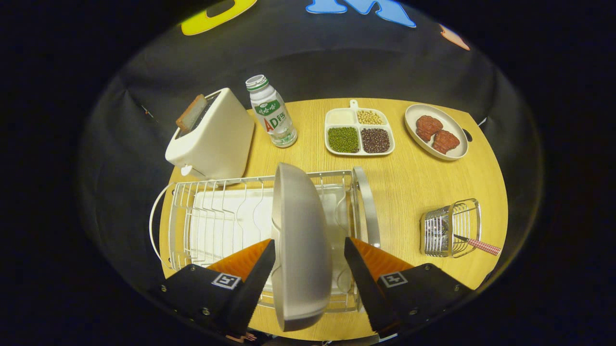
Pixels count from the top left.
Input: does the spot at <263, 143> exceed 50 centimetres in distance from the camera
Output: No
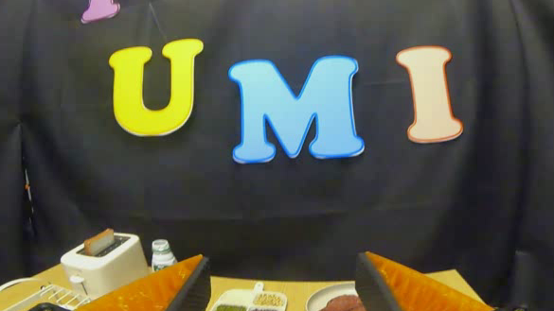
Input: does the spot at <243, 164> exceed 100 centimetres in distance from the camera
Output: No
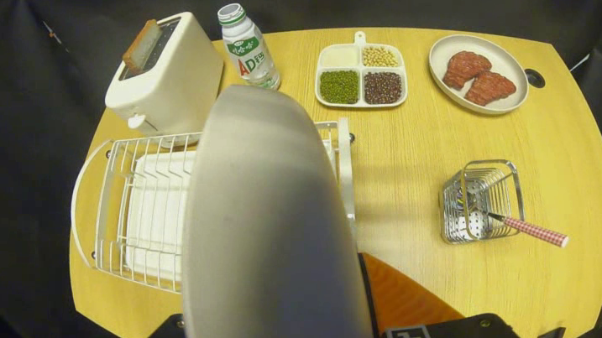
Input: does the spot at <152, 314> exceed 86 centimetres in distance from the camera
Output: No
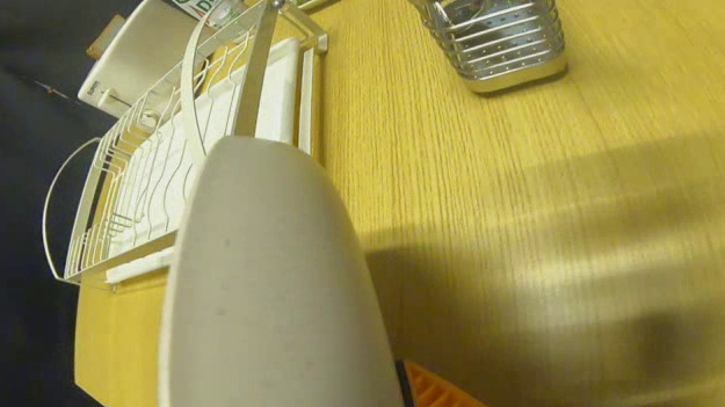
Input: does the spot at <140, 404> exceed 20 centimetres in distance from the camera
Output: Yes
